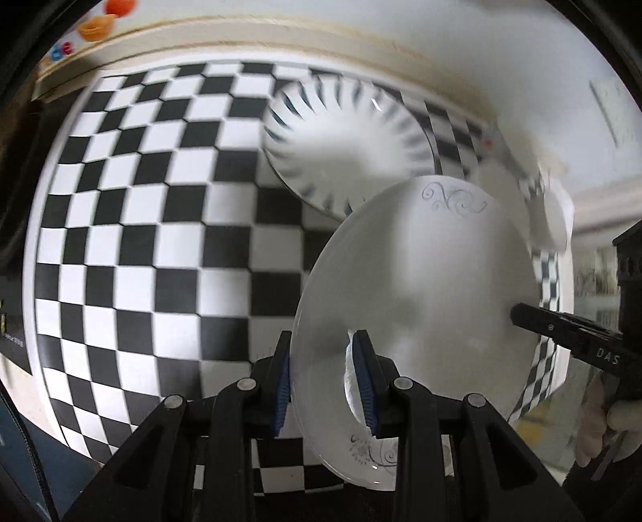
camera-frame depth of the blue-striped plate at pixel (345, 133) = 0.23 m.
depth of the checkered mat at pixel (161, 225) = 0.17 m.
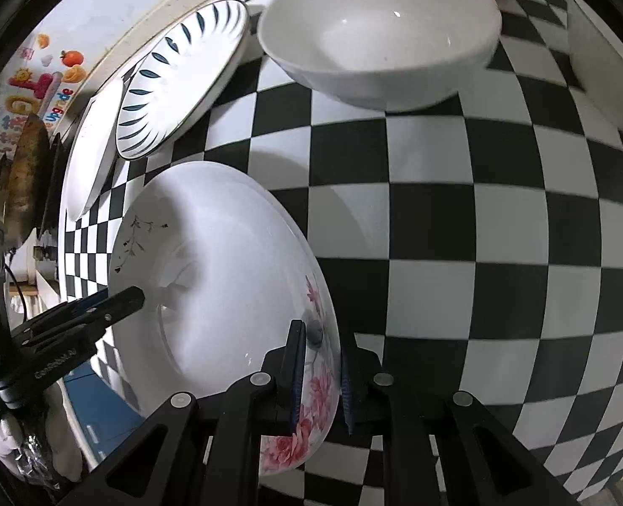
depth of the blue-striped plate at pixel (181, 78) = 0.21 m.
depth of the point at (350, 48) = 0.14 m.
